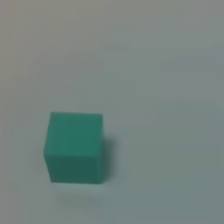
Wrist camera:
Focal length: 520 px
In the real world, how wide is the loose teal block @ (x=75, y=147) (centimetres)? No need to be exact. Return JSON.
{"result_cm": 4}

